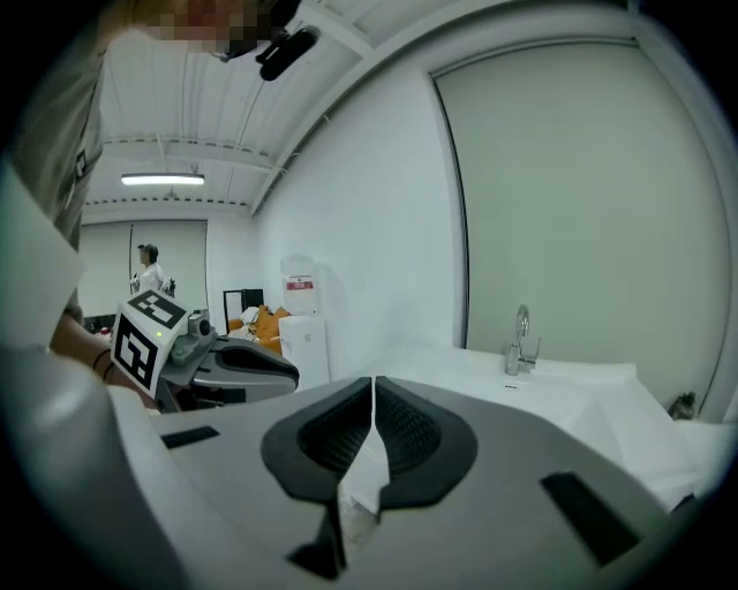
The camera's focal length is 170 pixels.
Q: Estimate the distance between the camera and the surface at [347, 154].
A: 1.061 m
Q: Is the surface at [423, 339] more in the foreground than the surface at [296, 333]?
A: yes
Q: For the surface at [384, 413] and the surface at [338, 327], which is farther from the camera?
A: the surface at [338, 327]
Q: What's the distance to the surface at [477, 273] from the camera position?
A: 0.717 m
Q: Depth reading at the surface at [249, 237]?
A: 3.245 m
